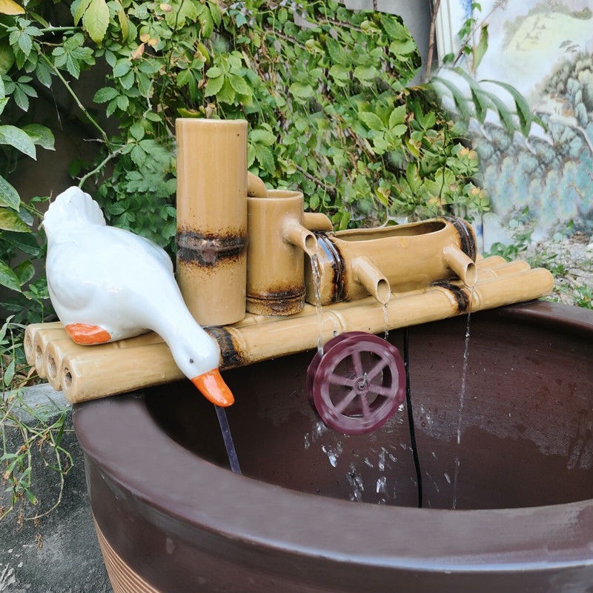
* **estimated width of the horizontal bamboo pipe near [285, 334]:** 3 cm.
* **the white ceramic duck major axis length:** 23 cm.
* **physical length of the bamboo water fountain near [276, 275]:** 50 cm.
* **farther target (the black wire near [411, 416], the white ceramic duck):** The black wire.
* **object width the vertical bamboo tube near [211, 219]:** 6 cm.
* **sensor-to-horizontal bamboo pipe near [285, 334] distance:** 90 cm.
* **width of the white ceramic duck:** 11 cm.
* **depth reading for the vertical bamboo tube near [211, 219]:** 87 cm.
